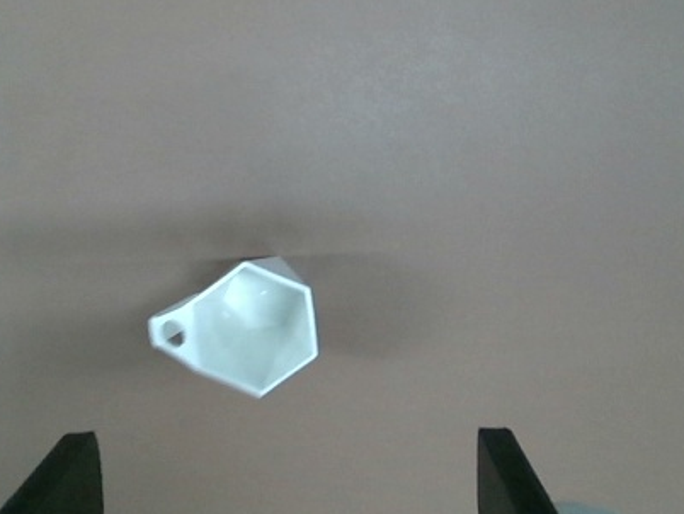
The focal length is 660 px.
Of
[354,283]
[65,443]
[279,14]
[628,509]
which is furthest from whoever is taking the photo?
[628,509]

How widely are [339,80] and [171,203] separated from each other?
15.9 centimetres

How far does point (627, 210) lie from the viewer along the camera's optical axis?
1.707 feet

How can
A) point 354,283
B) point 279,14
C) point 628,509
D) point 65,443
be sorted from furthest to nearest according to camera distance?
point 628,509 → point 354,283 → point 279,14 → point 65,443

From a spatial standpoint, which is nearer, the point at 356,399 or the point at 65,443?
the point at 65,443

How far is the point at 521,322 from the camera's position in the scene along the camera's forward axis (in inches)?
20.94

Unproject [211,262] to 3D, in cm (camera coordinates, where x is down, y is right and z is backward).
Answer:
(0.4, -10.1, -51.2)

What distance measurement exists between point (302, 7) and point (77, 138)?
197 mm

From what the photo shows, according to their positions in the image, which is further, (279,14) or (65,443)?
(279,14)

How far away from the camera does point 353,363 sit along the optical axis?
1.742 feet

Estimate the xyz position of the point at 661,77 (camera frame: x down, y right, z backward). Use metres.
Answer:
(-0.140, 0.248, -0.503)

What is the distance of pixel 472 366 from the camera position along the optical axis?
536mm

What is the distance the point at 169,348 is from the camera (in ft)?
1.44

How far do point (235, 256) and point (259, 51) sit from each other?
0.16 meters

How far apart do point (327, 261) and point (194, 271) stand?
4.06 inches

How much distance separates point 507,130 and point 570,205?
78 mm

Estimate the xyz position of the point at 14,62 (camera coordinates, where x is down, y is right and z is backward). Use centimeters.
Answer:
(-14.6, -24.6, -47.8)

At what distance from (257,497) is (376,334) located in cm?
16.5

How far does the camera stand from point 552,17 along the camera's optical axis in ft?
1.61

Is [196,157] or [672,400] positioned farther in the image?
[672,400]

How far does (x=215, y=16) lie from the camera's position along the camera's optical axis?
479mm

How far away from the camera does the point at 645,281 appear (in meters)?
0.53

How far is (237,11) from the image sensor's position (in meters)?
0.48
